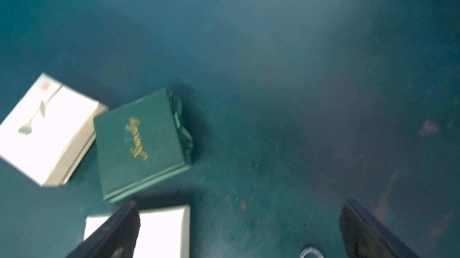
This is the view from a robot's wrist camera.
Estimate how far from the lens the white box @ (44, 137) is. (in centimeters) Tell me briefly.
About 23.2 centimeters.

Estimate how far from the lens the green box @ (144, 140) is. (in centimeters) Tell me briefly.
About 22.6 centimeters.

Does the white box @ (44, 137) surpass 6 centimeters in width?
yep

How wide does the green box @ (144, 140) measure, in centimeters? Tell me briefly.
9.1 centimeters or so.

